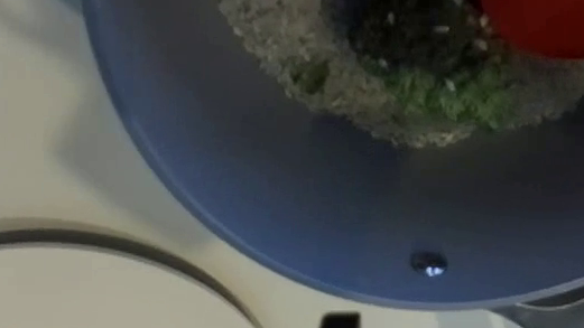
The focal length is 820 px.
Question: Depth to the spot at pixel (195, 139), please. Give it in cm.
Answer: Depth: 24.3 centimeters.

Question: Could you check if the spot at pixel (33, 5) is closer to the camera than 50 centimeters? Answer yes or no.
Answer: Yes.

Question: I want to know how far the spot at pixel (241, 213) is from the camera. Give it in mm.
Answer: Around 242 millimeters.

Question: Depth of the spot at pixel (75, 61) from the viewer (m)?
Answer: Depth: 0.334 meters.

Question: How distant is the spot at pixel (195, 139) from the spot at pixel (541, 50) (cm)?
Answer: That's roughly 11.7 centimeters.

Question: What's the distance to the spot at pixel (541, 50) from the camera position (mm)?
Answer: It's 269 millimeters away.

